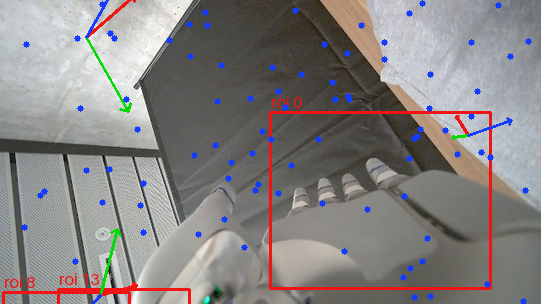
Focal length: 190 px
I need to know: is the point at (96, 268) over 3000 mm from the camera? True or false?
False.
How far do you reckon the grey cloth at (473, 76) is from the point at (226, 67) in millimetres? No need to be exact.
684 mm.
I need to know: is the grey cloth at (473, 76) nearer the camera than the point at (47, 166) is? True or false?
True.
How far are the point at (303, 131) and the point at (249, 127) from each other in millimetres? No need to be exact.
190 mm.
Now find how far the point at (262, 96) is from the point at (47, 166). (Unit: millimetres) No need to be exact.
1444 mm.
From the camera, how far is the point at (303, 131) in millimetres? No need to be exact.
556 mm.
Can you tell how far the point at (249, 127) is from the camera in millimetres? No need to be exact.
638 mm.
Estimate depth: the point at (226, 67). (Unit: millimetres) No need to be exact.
708 mm.
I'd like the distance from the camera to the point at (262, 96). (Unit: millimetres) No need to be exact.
625 mm.
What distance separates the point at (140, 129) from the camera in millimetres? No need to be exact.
1454 mm.
